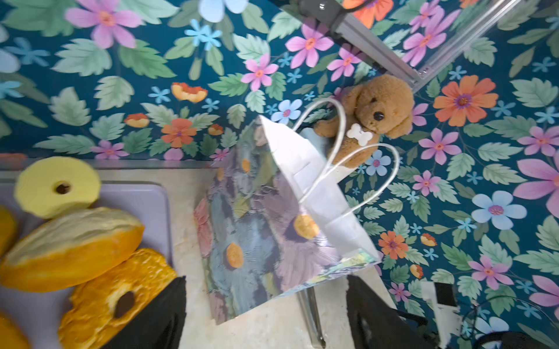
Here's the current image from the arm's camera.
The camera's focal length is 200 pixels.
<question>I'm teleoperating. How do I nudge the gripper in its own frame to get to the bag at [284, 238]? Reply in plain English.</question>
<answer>Move 0.6 inches right, 3.1 inches down and 4.5 inches forward.</answer>
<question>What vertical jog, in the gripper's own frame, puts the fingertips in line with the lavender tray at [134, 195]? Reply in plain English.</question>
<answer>It's 4.7 inches down.</answer>
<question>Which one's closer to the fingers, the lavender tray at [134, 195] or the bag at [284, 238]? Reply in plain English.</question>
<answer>I'd say the bag.</answer>
